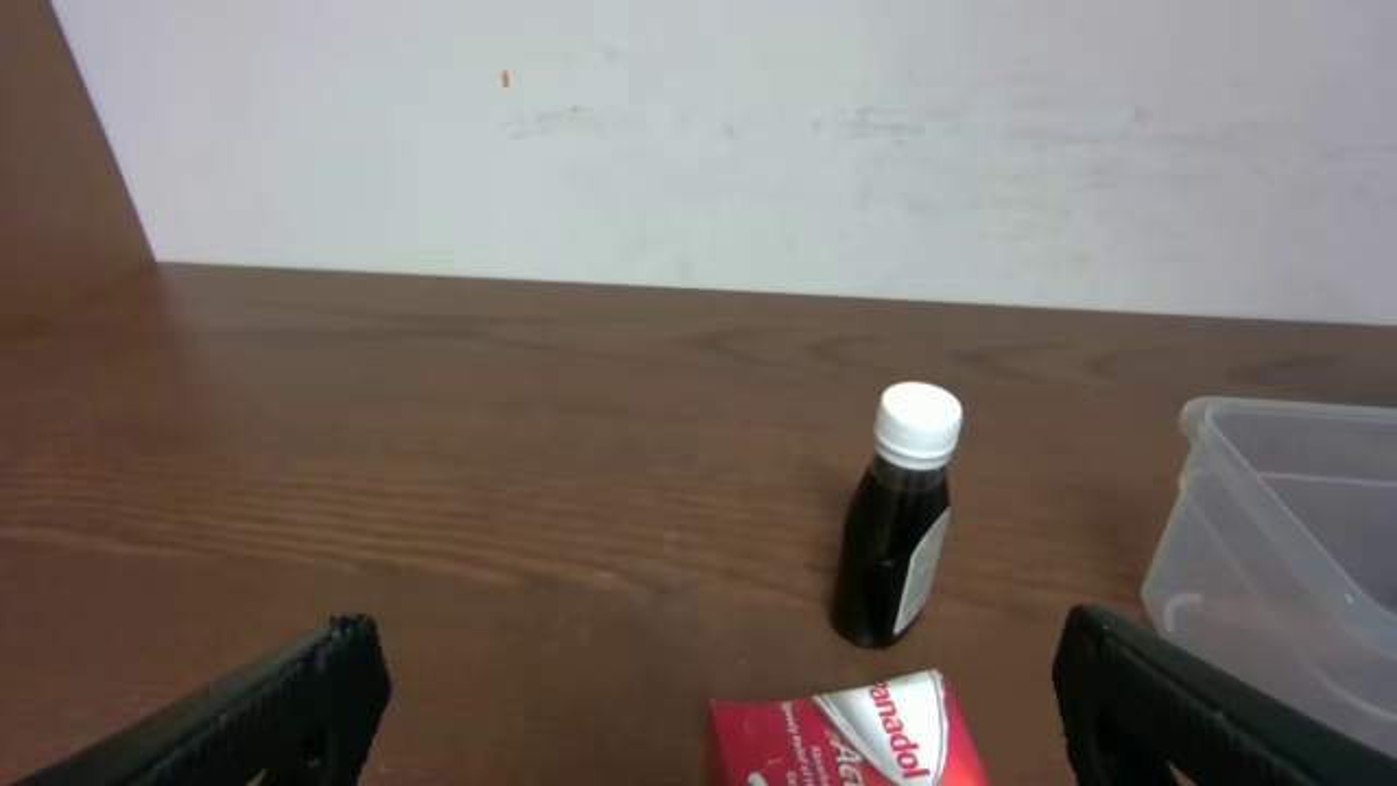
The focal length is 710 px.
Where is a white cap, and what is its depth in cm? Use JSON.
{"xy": [920, 411], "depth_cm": 25.6}
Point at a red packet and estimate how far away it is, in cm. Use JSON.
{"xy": [869, 734], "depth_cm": 22.9}
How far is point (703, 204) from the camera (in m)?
0.57
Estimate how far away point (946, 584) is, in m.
0.33
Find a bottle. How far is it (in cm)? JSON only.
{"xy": [900, 509], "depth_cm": 26.8}
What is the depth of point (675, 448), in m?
0.42
